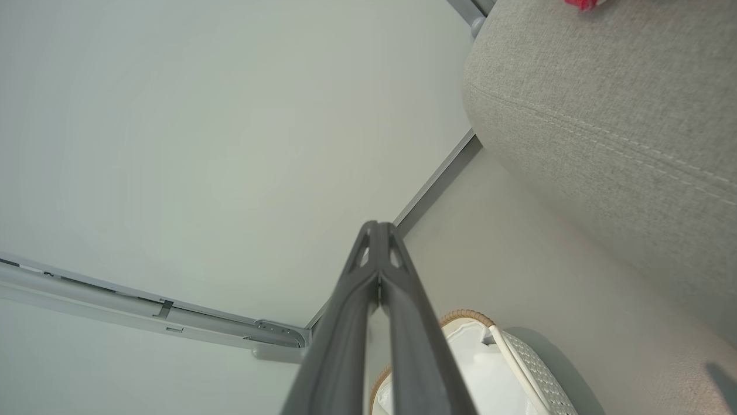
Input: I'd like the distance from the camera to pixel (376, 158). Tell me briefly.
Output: Somewhere near 66.0 centimetres.
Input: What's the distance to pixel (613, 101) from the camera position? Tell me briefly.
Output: Approximately 17.0 centimetres.
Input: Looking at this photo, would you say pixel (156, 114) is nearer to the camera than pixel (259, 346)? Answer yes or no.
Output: Yes
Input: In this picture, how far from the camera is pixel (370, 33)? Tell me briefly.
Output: Depth: 52.3 centimetres.
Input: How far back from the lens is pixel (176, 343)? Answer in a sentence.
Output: Pixel (176, 343) sits about 65.3 centimetres away.
